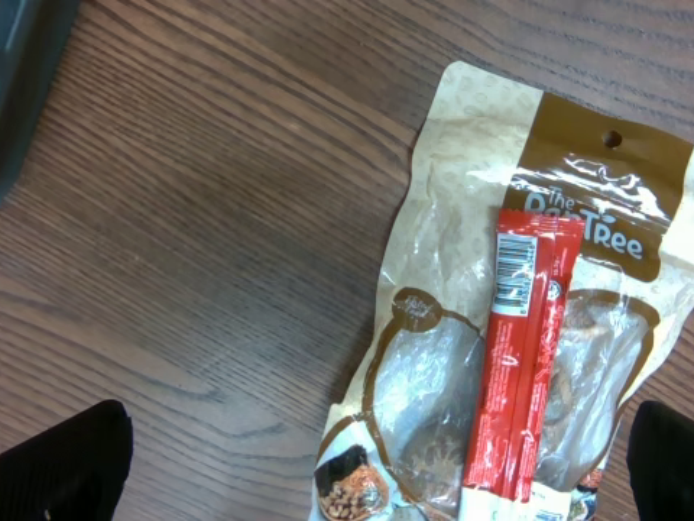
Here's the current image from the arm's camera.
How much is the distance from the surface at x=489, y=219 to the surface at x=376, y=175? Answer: ~56mm
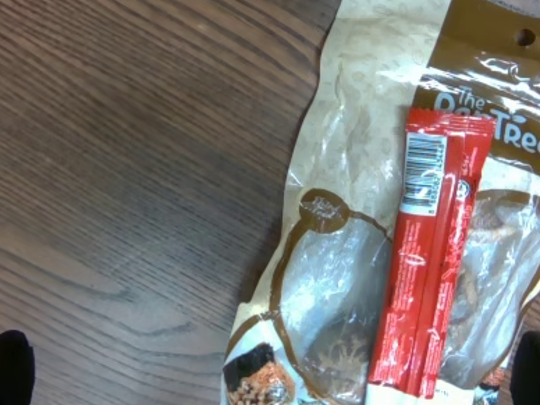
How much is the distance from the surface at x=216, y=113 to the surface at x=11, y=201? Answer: ~118mm
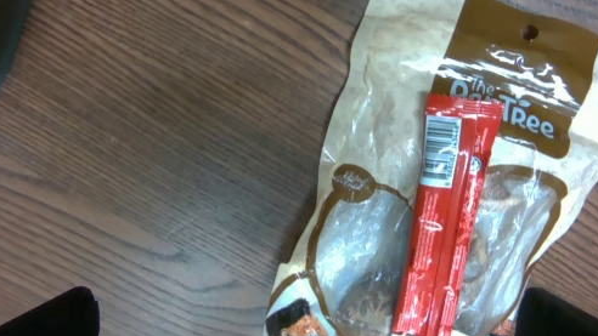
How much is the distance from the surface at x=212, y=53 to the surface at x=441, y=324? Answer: ~184mm
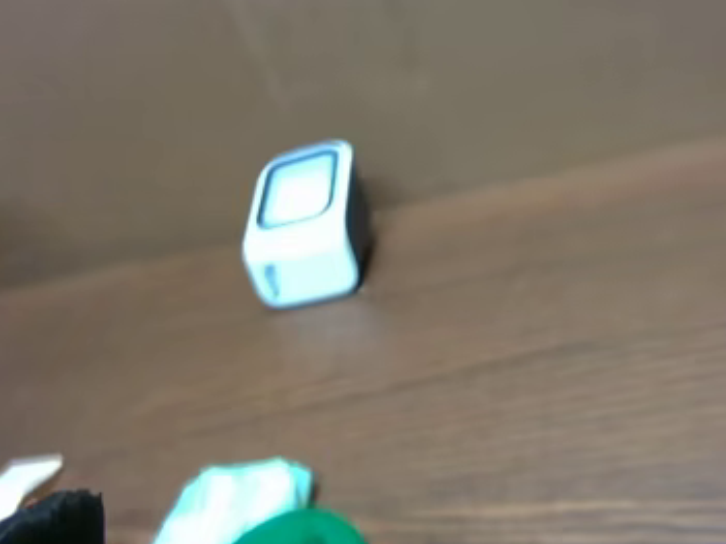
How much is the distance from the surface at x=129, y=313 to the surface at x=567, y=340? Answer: ~456mm
